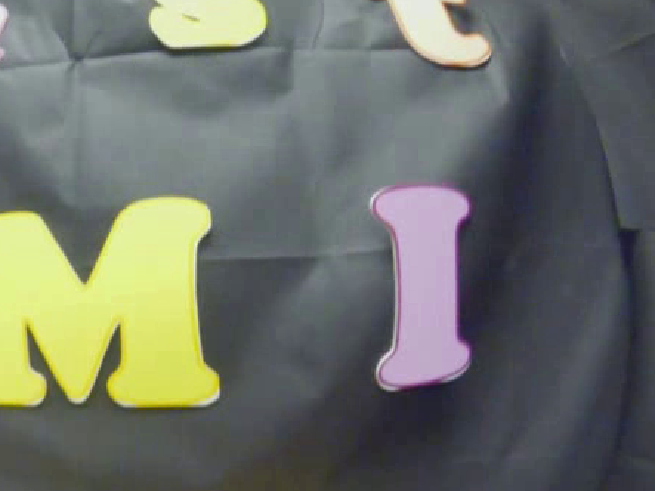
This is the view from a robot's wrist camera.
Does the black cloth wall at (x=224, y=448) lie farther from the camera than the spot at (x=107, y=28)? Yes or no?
no
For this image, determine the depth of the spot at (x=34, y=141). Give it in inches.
roughly 23.4in
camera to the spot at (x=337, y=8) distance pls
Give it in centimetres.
roughly 82.7cm
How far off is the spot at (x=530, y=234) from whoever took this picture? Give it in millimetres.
roughly 777mm
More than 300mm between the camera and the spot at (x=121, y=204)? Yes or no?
yes
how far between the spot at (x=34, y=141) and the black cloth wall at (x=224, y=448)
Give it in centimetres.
roughly 57.2cm
